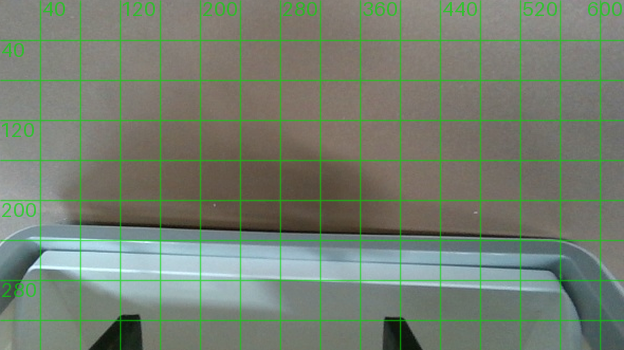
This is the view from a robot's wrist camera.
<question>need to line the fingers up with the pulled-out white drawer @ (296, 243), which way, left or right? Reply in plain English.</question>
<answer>For alignment with the pulled-out white drawer @ (296, 243), the direction of travel is right.</answer>
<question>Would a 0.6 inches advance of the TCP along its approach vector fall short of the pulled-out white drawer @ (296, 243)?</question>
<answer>Yes.</answer>
